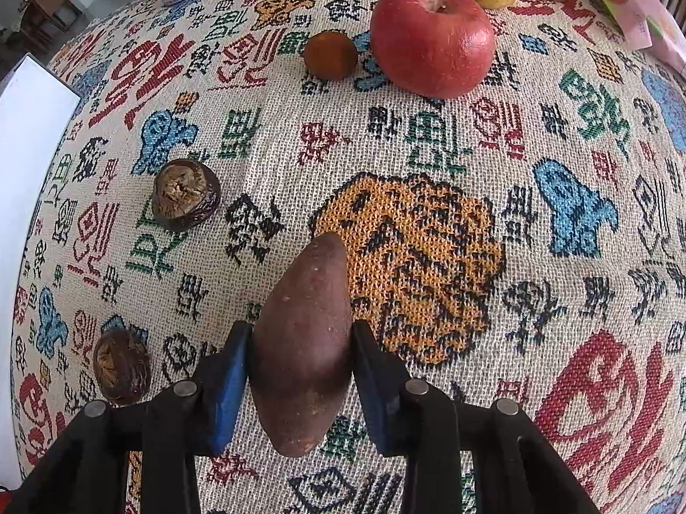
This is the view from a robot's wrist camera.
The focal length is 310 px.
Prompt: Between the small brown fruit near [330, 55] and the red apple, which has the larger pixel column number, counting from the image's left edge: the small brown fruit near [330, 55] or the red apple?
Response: The red apple.

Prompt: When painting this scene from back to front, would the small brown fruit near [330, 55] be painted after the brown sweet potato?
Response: No.

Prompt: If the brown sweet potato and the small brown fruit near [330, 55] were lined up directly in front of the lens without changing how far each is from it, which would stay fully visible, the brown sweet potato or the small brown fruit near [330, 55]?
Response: The brown sweet potato.

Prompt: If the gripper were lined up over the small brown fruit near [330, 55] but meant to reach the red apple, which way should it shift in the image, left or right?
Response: Right.

